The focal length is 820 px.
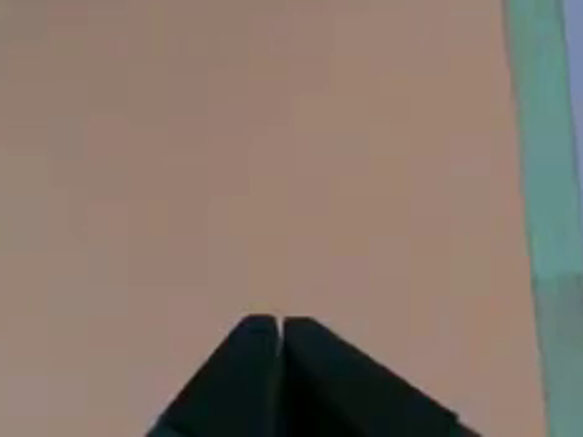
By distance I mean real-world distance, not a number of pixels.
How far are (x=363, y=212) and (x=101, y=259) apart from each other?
0.264ft

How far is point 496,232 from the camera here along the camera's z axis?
241 millimetres

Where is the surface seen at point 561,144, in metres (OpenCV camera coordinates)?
(0.079, -0.022, 0.249)

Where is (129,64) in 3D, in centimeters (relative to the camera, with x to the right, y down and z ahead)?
(-5.4, -5.1, 26.6)

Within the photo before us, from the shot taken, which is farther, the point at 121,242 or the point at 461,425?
the point at 121,242

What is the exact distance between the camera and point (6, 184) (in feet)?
0.838

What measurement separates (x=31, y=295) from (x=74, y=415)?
4.0 cm

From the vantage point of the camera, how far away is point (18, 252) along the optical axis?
24.8cm

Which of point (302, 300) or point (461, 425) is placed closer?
point (461, 425)

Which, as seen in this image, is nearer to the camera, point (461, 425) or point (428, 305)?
point (461, 425)

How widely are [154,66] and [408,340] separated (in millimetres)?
119

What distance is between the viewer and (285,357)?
90 mm

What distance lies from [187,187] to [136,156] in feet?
0.065

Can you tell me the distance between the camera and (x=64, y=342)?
9.38 inches

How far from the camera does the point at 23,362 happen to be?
237mm

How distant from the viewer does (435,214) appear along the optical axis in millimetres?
244

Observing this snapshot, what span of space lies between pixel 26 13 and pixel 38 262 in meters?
0.091

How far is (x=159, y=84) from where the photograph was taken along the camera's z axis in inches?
10.36

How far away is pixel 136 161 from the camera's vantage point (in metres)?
0.255

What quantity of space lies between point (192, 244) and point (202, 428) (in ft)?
0.578

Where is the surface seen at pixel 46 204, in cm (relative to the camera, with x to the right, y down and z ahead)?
(-7.8, -0.4, 25.2)
